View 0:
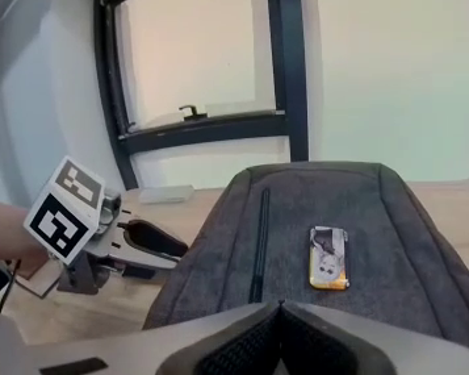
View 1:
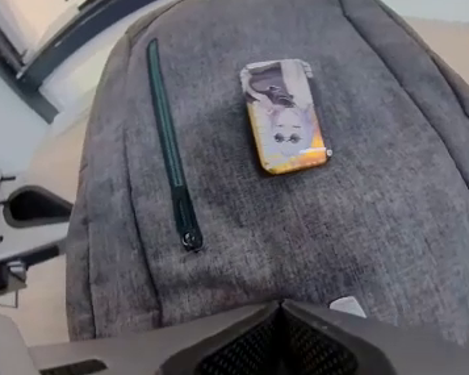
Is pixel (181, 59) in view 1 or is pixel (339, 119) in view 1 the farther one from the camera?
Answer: Pixel (181, 59) in view 1.
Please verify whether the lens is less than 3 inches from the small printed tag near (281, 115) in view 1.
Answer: No.
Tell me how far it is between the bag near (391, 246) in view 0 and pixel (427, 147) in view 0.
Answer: Around 32.1 inches.
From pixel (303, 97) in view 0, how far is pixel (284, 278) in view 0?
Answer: Around 26.2 inches.
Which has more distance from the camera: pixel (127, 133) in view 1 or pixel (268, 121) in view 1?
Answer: Pixel (127, 133) in view 1.
